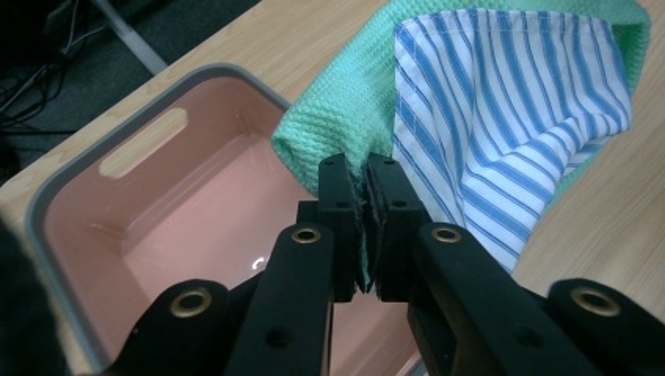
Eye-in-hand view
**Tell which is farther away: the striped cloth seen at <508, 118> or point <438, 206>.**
The striped cloth seen at <508, 118>

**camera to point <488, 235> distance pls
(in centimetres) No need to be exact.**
11 centimeters

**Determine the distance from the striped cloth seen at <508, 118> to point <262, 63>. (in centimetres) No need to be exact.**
34 centimeters

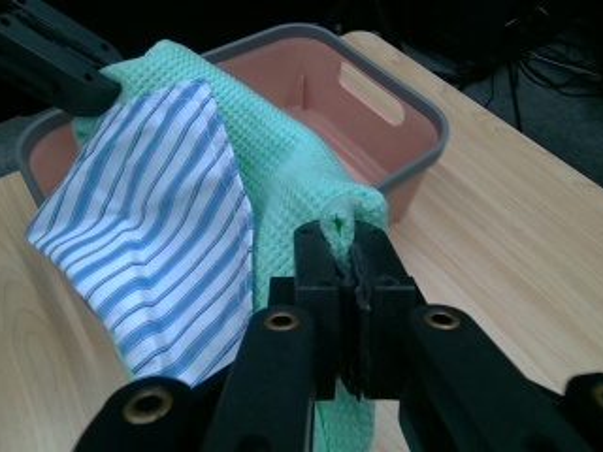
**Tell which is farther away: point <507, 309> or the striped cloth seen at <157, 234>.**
Point <507, 309>

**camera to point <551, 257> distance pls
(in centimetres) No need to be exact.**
34 centimeters

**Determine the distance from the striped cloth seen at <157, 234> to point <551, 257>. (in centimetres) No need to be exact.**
33 centimeters

